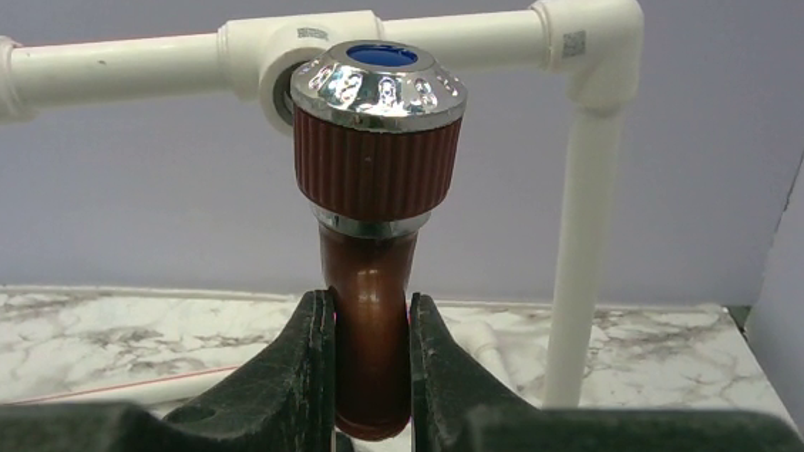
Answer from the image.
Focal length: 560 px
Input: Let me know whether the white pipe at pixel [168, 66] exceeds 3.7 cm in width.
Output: Nope.
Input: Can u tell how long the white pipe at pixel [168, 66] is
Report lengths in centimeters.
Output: Roughly 7.5 cm at its longest.
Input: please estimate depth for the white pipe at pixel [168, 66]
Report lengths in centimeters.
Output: Its depth is about 21.5 cm.
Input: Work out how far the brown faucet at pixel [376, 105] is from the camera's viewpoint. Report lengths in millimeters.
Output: It's 105 mm away.
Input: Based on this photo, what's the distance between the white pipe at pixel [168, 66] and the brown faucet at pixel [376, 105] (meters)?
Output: Best guess: 0.145 m.
